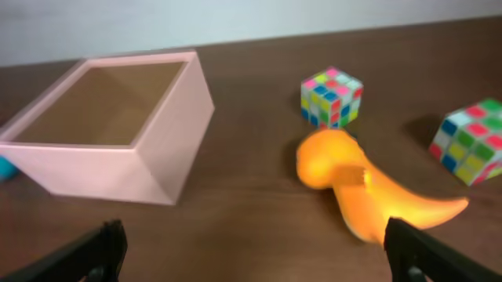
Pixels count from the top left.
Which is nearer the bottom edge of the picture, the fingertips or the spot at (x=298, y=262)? the spot at (x=298, y=262)
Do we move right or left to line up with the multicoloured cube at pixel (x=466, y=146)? right
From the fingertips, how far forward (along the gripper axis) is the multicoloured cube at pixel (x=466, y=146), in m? 0.157
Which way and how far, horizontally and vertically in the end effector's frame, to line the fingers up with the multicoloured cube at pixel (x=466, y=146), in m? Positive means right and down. 0.217, 0.039
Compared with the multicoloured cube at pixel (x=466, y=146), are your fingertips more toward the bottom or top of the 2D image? bottom
